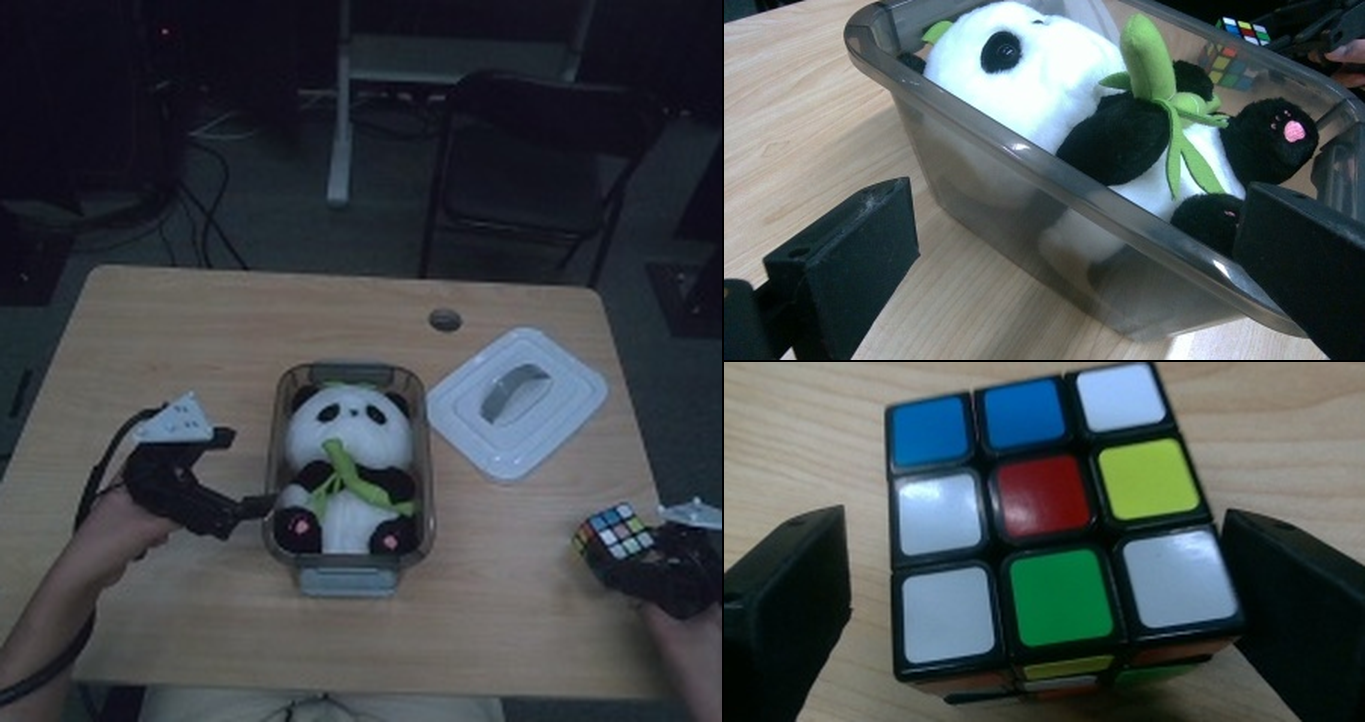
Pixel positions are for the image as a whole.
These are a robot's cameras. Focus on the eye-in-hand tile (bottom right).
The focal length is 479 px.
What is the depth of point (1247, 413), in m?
0.151
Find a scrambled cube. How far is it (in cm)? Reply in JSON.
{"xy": [1056, 536], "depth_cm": 7.1}
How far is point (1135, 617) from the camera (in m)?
0.065
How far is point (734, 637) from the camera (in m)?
0.063
